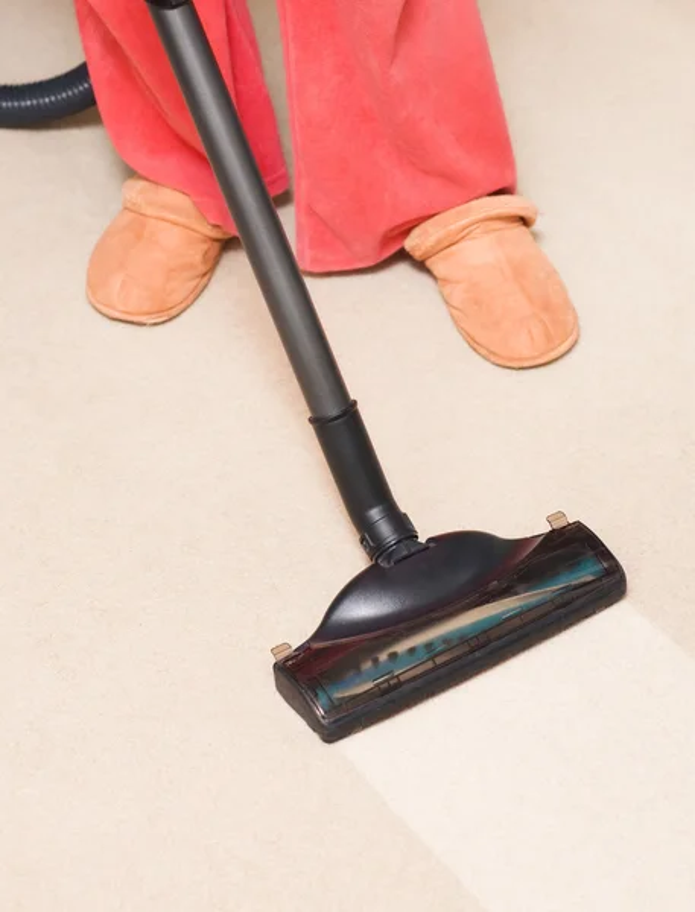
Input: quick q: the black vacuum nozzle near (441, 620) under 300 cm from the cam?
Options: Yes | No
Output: Yes
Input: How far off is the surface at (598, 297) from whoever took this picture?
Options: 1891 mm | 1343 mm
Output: 1891 mm
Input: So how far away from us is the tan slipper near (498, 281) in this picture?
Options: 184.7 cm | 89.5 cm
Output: 184.7 cm
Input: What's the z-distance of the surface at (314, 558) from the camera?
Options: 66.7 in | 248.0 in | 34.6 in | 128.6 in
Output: 66.7 in
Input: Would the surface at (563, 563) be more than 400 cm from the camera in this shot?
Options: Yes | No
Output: No
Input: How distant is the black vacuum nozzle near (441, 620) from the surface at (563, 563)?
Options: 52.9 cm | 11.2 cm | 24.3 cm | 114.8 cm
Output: 11.2 cm
